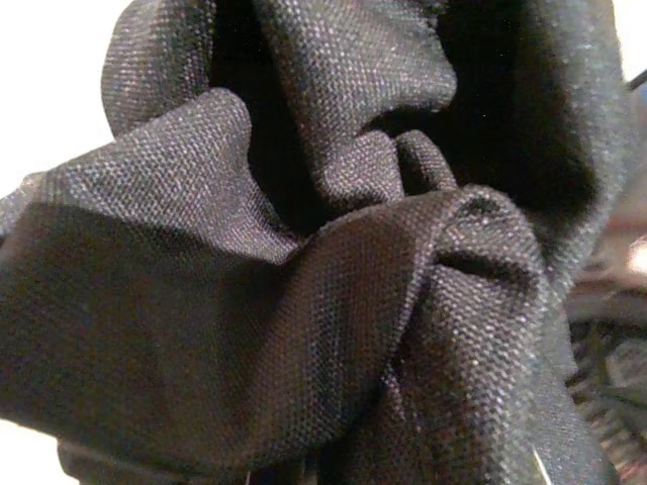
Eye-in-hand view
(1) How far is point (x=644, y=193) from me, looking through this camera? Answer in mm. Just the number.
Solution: 283
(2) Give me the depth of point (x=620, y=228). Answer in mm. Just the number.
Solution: 298
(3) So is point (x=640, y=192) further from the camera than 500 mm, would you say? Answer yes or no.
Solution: no
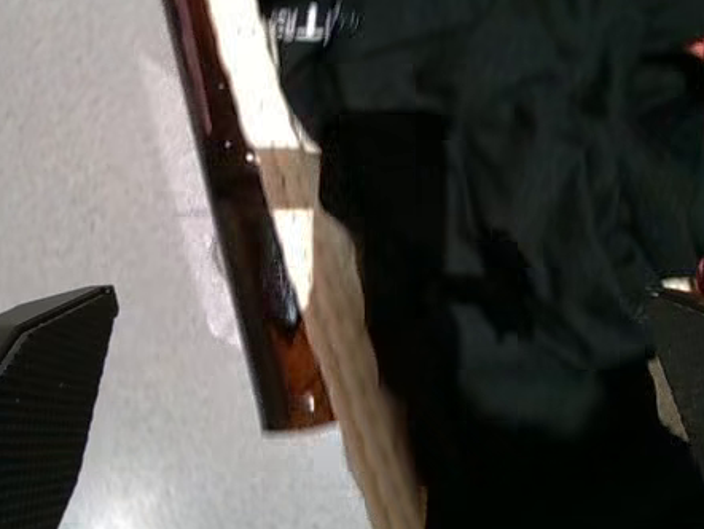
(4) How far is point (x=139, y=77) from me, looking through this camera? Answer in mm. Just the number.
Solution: 573
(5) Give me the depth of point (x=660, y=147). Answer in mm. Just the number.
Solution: 248
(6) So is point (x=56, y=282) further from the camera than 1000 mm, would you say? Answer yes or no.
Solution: no
